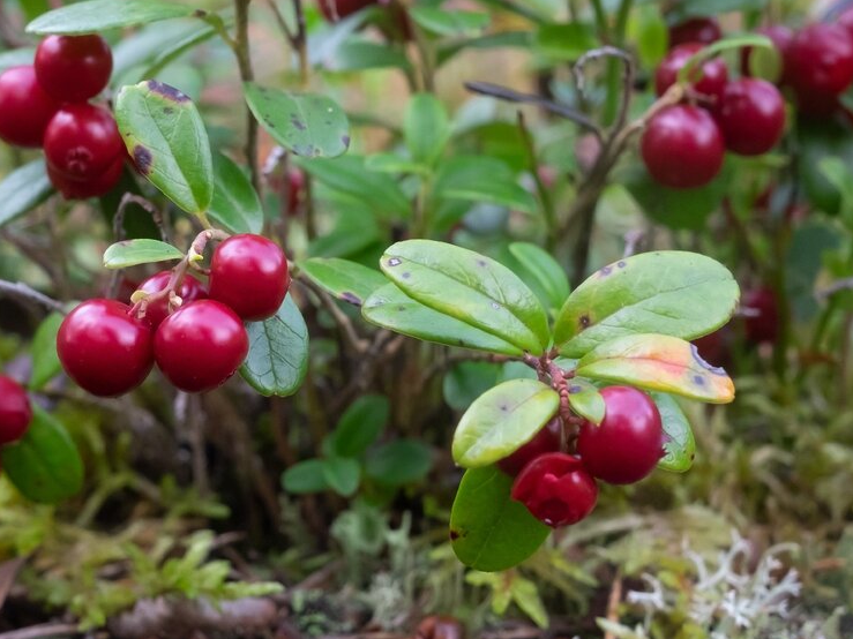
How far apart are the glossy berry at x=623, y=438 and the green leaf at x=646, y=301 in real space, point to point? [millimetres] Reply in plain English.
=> Just about 16 millimetres.
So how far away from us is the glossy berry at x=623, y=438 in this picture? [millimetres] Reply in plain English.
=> I'd say 139 millimetres.
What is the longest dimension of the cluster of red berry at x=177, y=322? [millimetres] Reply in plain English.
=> Approximately 21 millimetres.
